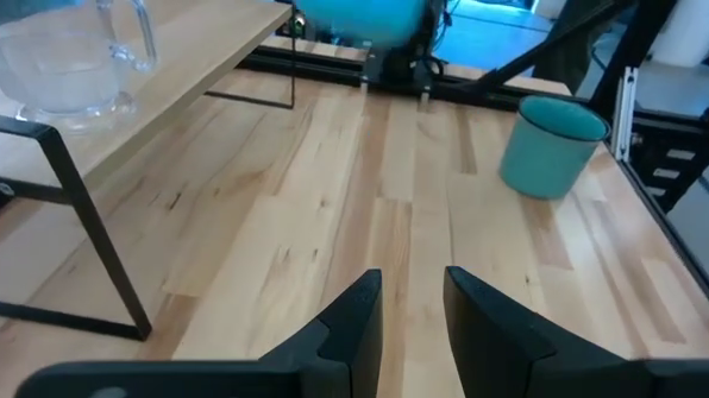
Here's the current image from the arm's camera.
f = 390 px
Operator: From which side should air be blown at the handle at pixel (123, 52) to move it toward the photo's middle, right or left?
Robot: left
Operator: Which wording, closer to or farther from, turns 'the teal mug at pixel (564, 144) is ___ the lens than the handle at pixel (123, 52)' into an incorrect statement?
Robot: closer to
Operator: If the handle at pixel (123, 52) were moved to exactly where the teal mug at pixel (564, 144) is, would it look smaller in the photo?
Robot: yes
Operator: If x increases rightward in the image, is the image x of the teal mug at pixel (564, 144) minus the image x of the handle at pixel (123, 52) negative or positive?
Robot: positive
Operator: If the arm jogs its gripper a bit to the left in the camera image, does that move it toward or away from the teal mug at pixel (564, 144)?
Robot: away from
